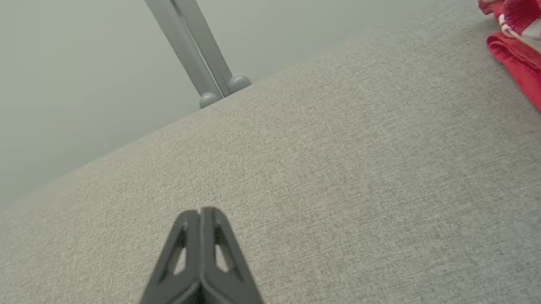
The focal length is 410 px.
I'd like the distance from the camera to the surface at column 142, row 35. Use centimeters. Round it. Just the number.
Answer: 68
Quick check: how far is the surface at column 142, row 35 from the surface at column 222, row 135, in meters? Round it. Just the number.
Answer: 0.41
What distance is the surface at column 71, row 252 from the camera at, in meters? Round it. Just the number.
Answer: 0.30
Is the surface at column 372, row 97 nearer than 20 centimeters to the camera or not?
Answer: no
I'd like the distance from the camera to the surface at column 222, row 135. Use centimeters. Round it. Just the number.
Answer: 36
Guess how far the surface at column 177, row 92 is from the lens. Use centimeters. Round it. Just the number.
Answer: 75
